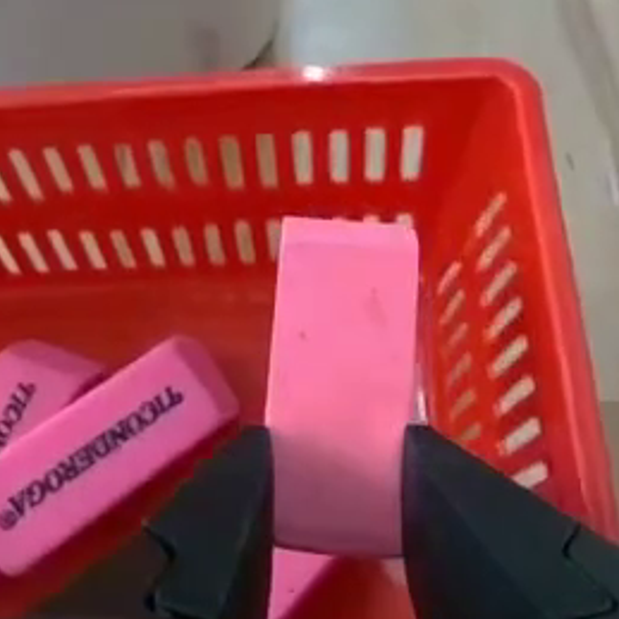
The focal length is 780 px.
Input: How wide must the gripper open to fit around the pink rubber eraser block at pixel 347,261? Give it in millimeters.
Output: 20 millimeters
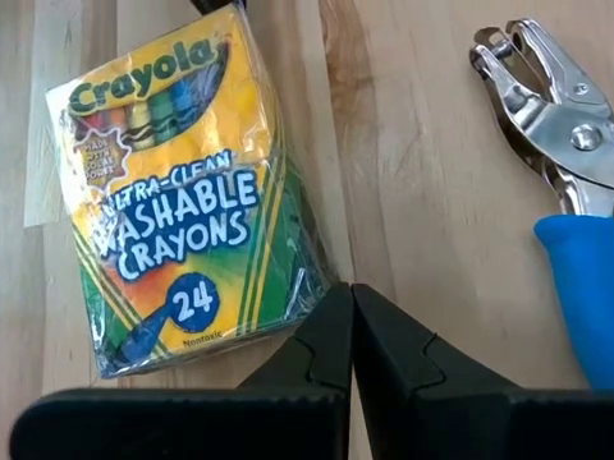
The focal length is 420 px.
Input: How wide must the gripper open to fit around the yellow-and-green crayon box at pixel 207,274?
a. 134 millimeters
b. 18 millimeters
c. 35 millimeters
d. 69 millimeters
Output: d
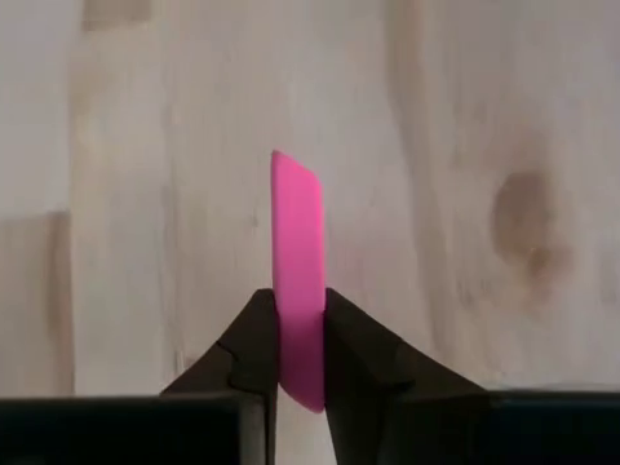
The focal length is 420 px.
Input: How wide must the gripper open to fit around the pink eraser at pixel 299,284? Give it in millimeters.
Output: 11 millimeters
